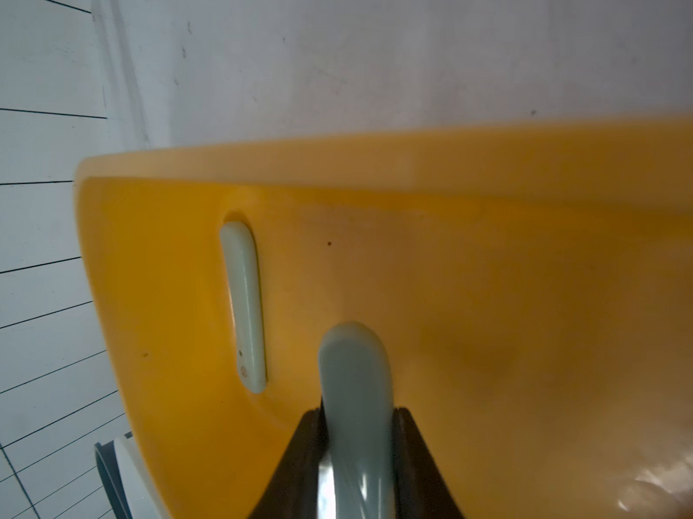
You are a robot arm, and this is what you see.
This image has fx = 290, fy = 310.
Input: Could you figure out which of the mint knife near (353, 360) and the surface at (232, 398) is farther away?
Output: the surface at (232, 398)
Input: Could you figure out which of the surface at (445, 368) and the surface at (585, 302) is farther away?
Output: the surface at (445, 368)
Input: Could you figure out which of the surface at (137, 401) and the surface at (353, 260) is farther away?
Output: the surface at (137, 401)
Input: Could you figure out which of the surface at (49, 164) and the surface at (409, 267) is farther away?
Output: the surface at (49, 164)
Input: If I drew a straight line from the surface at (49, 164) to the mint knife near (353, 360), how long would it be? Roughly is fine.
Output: approx. 13 inches
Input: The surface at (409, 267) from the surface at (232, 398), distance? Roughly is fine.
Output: approx. 6 inches
